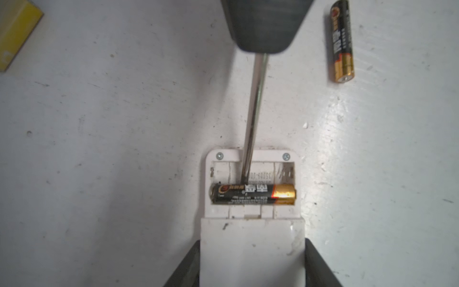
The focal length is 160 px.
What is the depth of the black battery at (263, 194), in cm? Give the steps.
Real span: about 4.6 cm
Opposite edges: (210, 194), (295, 194)
Span in pixels = 295 - 210 = 85 px
Depth = focal length * real span / span in pixels = 160 * 4.6 / 85 = 8.7 cm
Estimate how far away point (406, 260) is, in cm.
9.6
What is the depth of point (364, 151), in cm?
9.8
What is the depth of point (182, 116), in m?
0.098
